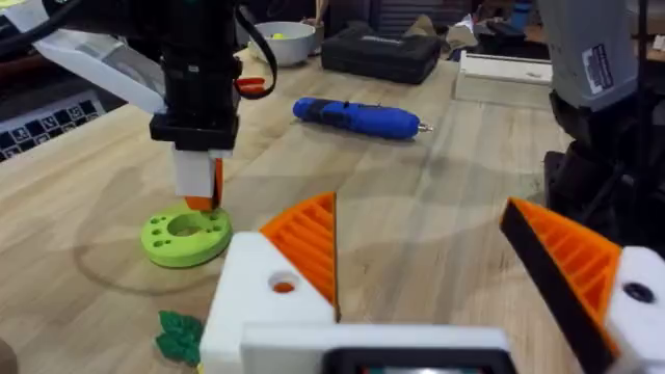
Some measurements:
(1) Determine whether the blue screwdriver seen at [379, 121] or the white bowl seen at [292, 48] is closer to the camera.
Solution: The blue screwdriver.
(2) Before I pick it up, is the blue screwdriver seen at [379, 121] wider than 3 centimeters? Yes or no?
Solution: Yes.
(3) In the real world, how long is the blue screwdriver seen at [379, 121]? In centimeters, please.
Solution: Approx. 22.9 centimeters.
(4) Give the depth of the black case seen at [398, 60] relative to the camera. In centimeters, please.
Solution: Approx. 76.4 centimeters.
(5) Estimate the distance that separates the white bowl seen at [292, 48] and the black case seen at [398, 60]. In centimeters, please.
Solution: Approx. 22.9 centimeters.
